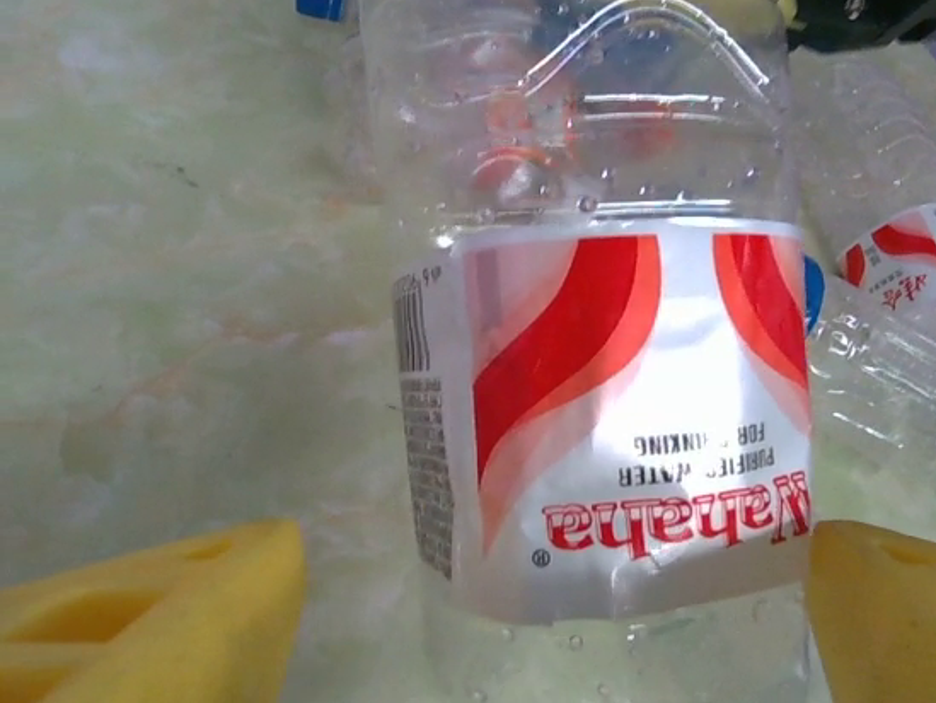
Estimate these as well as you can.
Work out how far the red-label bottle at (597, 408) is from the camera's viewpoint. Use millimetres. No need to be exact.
around 77 mm

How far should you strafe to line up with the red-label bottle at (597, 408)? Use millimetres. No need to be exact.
right by 5 mm

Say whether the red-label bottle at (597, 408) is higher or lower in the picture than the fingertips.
higher

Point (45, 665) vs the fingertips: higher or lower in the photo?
lower

